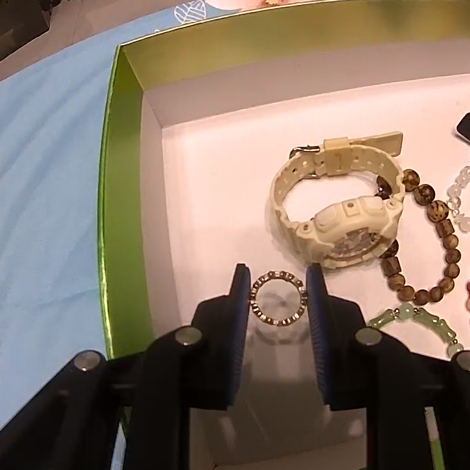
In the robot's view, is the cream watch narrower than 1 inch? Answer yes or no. No
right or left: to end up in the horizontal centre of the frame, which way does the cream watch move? left
